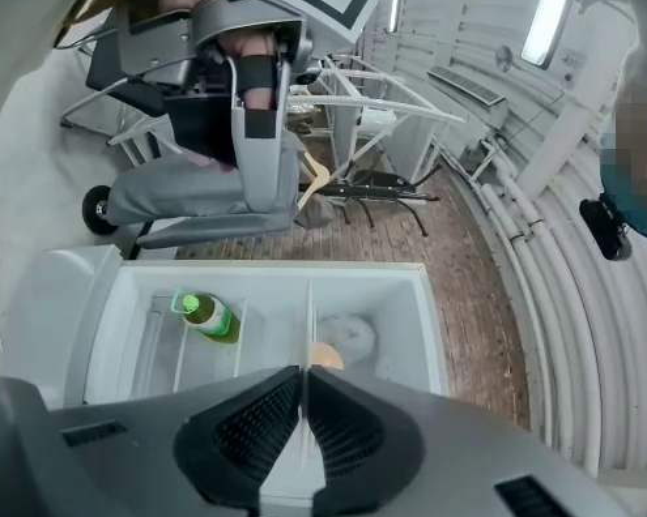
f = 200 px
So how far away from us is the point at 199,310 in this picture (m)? The camera is 0.434 m from the point at 199,310.
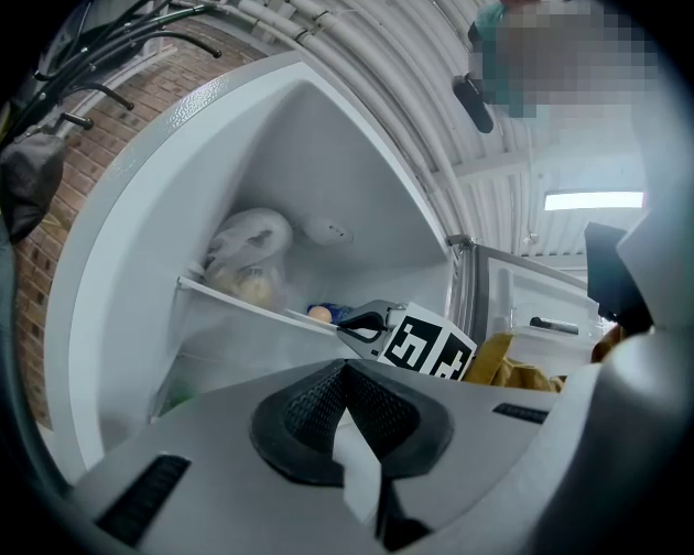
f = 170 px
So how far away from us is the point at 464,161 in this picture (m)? The camera is 1.262 m from the point at 464,161.
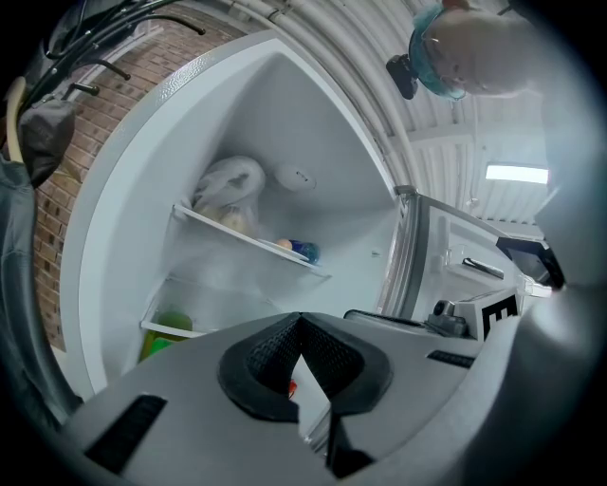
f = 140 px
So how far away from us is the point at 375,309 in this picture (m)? The camera is 0.298 m from the point at 375,309.
